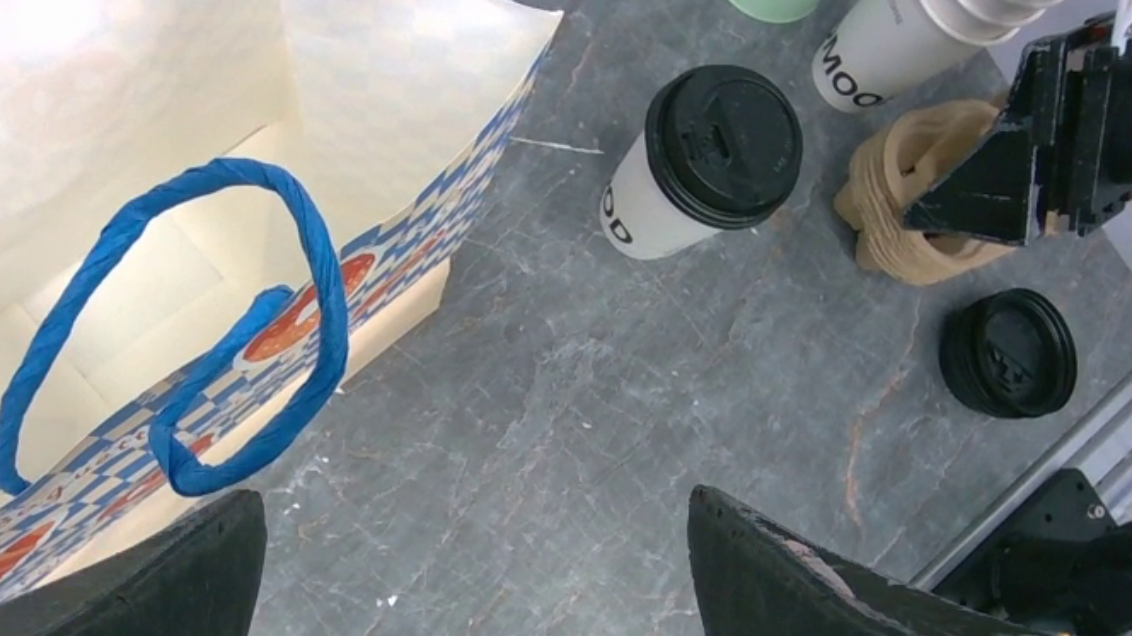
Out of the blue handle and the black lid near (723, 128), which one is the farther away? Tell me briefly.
The black lid is further.
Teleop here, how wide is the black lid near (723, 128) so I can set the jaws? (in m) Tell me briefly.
It's about 0.087 m across.
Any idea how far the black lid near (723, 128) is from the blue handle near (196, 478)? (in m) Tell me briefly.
They're about 0.350 m apart.
